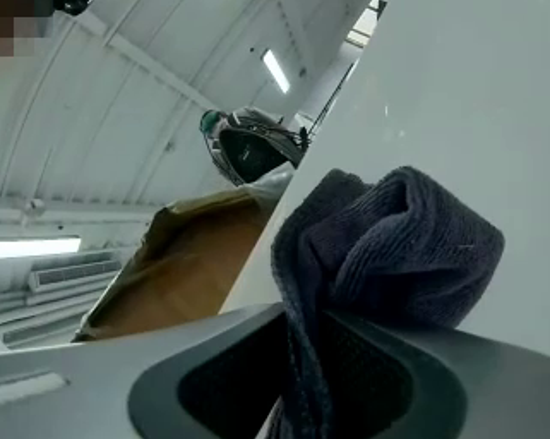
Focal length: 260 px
<question>Which lies at the greater depth: pixel (374, 333) or pixel (334, 300)?</question>
<answer>Pixel (334, 300).</answer>
<question>Am I right that pixel (221, 242) is closer to the camera than pixel (223, 103), or not? Yes or no?</question>
<answer>Yes.</answer>
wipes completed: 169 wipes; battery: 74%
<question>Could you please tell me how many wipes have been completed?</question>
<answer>169 wipes have been completed.</answer>
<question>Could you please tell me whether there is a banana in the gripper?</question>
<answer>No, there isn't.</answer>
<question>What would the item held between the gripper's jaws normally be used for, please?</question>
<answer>It is normally used for wiping or drying surfaces.</answer>
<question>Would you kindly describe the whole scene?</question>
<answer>A gripper holds a bunched-up dark cloth next to a smooth, pale surface. Behind it are a brown, open box-like object and a dark bag-like item with a bit of green. A white ceiling with bright lights and pipes is visible above, and the view is tilted.</answer>
<question>I'd like to know which is nearer the camera: pixel (189, 42) or pixel (326, 78).</question>
<answer>Pixel (189, 42).</answer>
<question>The cloth near (386, 251) — depth? No need to be exact.</question>
<answer>About 0.1 m.</answer>
